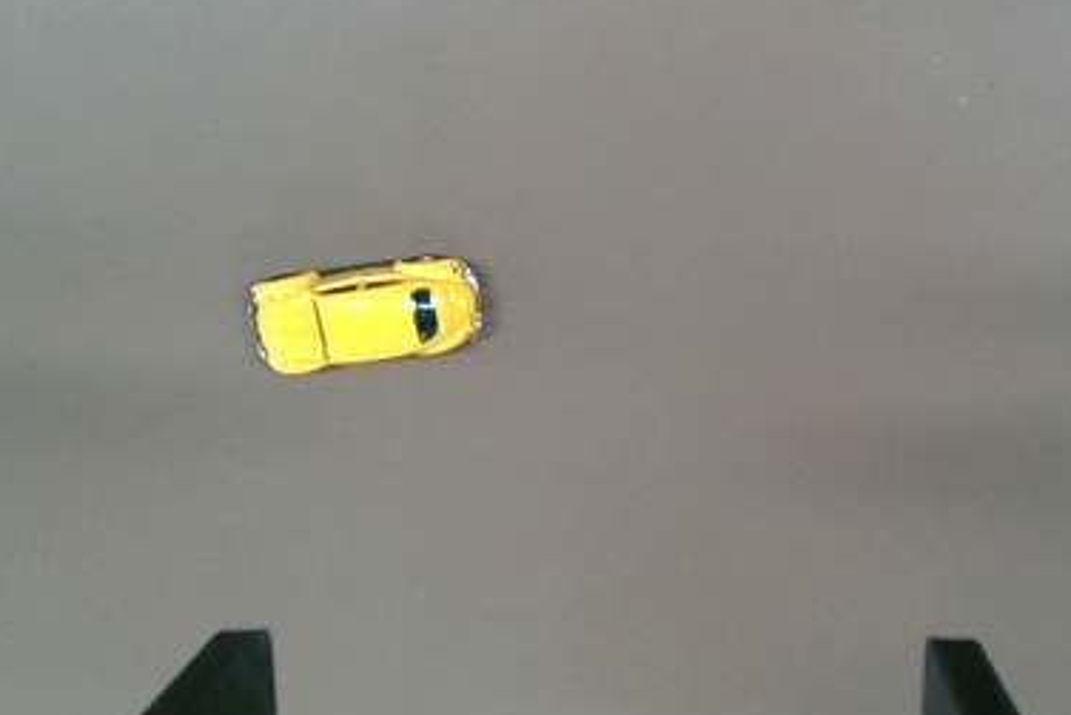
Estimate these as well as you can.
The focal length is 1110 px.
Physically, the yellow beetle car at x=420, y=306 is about 0.11m in length.
